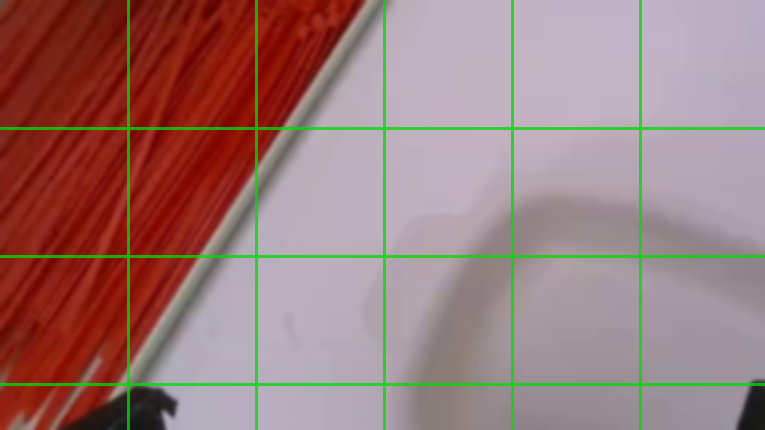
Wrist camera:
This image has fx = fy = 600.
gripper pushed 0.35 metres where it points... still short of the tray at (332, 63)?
No.

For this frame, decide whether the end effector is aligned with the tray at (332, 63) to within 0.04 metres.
No.

